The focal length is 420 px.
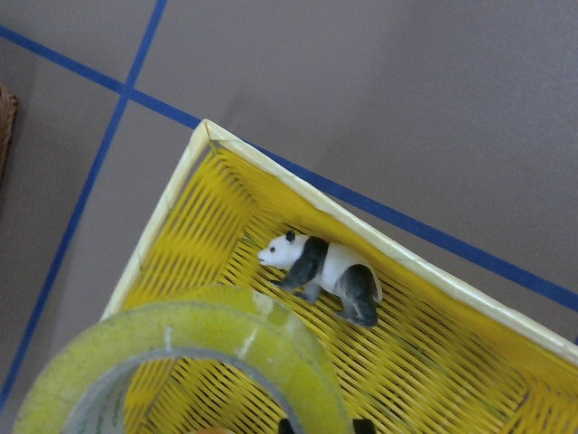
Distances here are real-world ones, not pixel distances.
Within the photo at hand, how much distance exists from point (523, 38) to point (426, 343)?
227 mm

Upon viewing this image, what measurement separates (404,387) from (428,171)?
0.157 meters

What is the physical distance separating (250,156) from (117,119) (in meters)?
0.220

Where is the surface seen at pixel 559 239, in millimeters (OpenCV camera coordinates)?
(181, 16, 279)

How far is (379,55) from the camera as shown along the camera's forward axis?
0.329 m

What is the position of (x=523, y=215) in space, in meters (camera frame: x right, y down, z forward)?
(0.162, 0.000, 0.287)

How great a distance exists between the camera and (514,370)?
0.274m

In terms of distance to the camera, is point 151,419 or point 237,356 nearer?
point 237,356

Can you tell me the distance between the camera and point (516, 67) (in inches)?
11.64

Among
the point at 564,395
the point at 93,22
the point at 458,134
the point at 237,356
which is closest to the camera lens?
the point at 237,356

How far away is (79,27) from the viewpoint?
17.24 inches

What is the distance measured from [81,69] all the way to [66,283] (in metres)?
0.220

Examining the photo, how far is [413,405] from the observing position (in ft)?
0.962

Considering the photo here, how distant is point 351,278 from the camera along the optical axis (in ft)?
0.922

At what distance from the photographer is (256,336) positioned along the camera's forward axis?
12.9cm

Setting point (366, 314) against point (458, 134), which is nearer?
point (366, 314)

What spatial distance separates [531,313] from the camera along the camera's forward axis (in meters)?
0.281

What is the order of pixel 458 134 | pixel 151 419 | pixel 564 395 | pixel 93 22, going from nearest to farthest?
pixel 564 395 → pixel 458 134 → pixel 151 419 → pixel 93 22

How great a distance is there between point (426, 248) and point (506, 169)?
3.06 inches

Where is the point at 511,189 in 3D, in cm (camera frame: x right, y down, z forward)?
(15.5, -1.8, 29.1)

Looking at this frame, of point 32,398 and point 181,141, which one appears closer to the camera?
point 32,398

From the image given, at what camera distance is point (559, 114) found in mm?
284

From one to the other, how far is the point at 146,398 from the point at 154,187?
0.183 m
